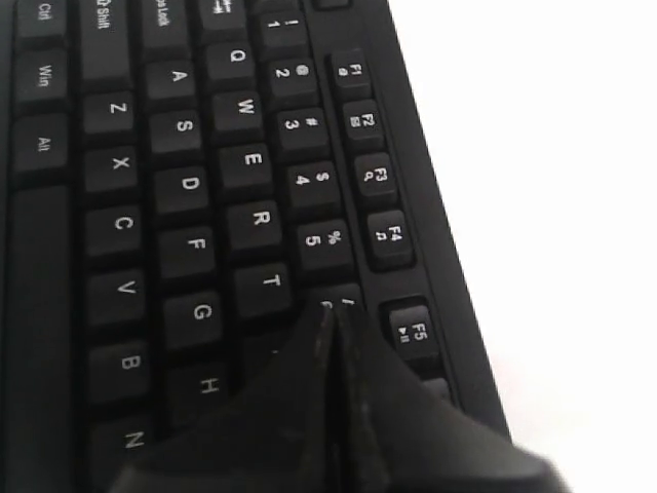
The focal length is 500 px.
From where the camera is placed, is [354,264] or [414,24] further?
[414,24]

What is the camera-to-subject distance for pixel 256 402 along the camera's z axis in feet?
0.24

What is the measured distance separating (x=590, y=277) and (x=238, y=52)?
0.14 metres

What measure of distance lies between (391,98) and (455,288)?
0.06 m

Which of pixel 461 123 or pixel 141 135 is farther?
pixel 461 123

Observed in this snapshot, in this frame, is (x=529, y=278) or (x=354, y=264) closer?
(x=354, y=264)

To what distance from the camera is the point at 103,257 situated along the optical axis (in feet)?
0.45

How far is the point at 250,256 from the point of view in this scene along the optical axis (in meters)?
0.14

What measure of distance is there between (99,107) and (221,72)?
3.8cm

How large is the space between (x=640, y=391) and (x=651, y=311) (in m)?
0.03

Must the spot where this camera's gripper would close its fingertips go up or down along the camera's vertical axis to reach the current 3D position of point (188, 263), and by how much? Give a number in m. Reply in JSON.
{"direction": "up", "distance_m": 0.023}

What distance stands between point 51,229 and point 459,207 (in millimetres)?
127

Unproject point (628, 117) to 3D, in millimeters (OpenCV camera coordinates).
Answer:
(114, -41, 193)

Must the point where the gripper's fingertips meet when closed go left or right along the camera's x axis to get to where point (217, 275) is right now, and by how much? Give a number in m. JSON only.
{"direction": "left", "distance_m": 0.032}

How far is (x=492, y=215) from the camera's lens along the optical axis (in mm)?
176

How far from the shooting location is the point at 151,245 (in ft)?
0.47

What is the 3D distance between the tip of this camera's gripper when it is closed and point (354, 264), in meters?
0.03

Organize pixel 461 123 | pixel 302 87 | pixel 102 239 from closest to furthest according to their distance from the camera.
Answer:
pixel 102 239, pixel 302 87, pixel 461 123

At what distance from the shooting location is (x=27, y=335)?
13.1 cm

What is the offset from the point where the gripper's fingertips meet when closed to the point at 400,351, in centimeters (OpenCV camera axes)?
(1.8, -0.1, 1.2)

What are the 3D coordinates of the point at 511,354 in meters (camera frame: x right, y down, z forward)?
(0.058, 0.040, 0.160)

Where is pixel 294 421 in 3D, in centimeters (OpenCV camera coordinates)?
(-0.4, 2.6, 6.7)

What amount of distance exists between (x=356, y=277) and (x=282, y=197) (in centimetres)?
3.2

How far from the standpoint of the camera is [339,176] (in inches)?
6.06

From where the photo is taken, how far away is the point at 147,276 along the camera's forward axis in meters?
0.14

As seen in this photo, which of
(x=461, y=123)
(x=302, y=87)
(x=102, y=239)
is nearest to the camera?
(x=102, y=239)

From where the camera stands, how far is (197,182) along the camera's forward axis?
148mm
